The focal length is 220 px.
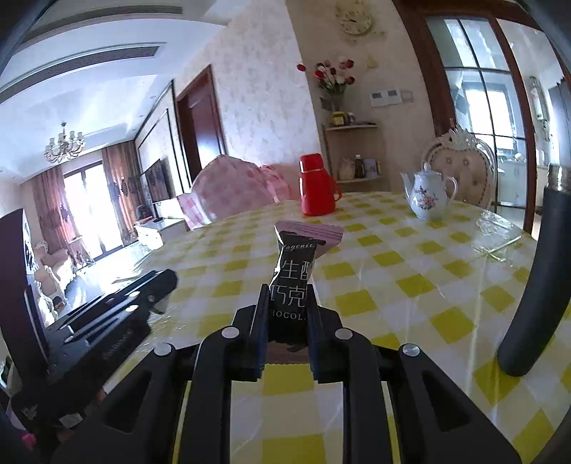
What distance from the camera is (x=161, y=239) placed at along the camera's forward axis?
9.532ft

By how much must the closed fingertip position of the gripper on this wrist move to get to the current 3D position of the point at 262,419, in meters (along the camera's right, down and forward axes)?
(-0.026, 0.146, 0.035)

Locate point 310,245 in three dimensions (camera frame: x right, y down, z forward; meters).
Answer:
(0.012, 0.004, 0.113)

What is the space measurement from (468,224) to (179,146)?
10.157 ft

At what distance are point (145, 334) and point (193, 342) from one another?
0.232 meters

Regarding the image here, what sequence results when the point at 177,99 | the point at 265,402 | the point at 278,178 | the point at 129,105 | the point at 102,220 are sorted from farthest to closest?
the point at 102,220, the point at 129,105, the point at 177,99, the point at 278,178, the point at 265,402

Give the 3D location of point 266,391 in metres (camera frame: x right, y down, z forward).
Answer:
(-0.022, 0.170, 0.198)

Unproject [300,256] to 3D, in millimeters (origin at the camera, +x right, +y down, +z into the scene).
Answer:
(7, 10, 110)

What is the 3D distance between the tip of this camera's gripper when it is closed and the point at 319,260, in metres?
0.360

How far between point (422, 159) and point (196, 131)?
2.458 meters

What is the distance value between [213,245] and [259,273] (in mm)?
306

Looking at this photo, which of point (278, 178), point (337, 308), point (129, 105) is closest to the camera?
point (337, 308)

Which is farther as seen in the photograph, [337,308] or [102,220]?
[102,220]

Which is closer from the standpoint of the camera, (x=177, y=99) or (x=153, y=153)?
(x=177, y=99)

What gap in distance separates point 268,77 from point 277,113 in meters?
0.309

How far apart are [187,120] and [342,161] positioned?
214.8 centimetres

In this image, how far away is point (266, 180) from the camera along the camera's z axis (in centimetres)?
157.9

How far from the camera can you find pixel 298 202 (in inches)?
44.46

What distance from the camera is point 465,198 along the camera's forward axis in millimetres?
969

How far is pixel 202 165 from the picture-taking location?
8.162 feet

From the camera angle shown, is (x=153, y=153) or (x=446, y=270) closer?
(x=446, y=270)

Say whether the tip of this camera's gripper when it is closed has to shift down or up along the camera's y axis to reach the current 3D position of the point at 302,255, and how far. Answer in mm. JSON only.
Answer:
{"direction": "up", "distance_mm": 27}

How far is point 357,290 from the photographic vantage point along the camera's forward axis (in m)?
0.350

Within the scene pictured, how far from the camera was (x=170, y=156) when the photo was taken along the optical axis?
9.323ft

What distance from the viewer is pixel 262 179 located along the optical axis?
156.3 centimetres

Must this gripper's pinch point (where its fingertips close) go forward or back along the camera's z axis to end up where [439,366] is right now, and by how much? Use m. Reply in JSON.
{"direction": "forward", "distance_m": 0.040}

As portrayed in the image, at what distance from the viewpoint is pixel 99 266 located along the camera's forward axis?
3339 mm
